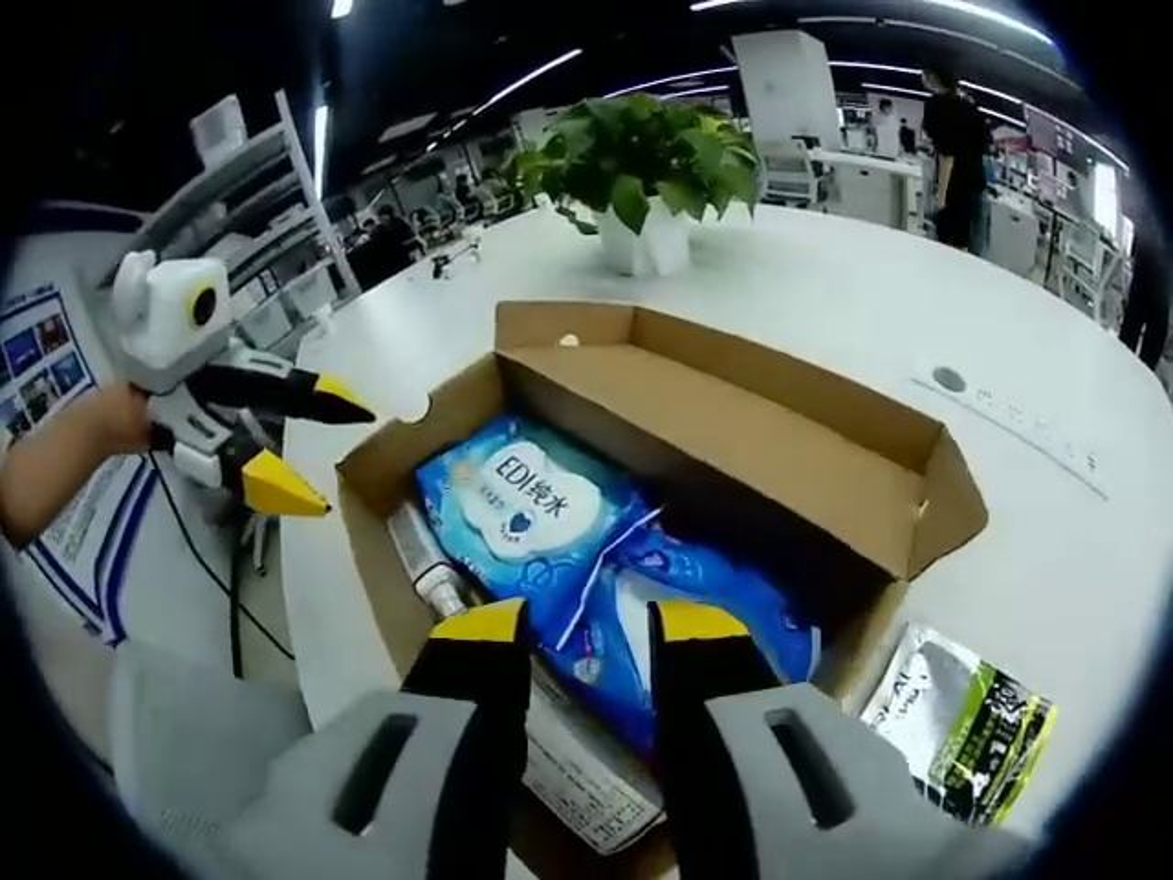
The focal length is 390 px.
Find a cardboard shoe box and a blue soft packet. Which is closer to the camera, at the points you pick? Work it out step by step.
Cardboard shoe box: at (820, 481), depth: about 15.9 cm
Blue soft packet: at (523, 508), depth: about 23.5 cm
Depths: 15.9 < 23.5
Answer: cardboard shoe box
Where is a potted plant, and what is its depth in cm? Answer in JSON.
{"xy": [646, 160], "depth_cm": 40.7}
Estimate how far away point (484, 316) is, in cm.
61.2
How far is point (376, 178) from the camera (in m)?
4.455
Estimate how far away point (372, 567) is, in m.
0.181
